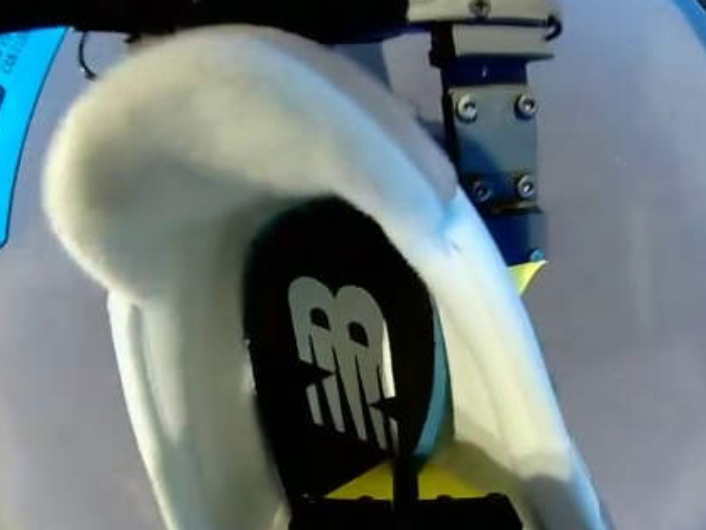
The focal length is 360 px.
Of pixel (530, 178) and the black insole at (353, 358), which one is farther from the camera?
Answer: black insole at (353, 358)
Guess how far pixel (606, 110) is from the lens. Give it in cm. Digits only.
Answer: 14.5
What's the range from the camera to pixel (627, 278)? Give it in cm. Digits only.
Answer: 13.0
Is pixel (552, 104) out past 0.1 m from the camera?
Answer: Yes
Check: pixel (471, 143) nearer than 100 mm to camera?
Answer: Yes
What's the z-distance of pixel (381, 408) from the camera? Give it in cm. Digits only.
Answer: 9.6
